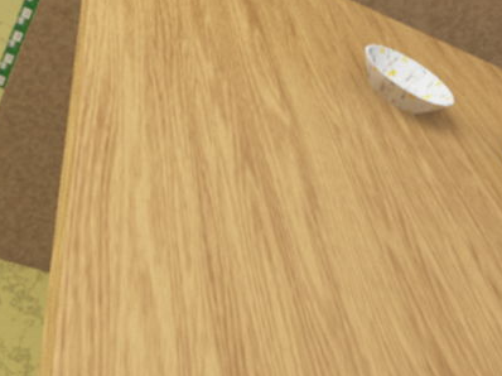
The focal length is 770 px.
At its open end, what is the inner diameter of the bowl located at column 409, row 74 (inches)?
4.6 in.
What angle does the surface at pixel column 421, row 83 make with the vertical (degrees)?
39 deg.
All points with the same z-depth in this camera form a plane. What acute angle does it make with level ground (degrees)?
61 deg.
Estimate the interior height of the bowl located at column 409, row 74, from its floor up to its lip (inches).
1.0 in.
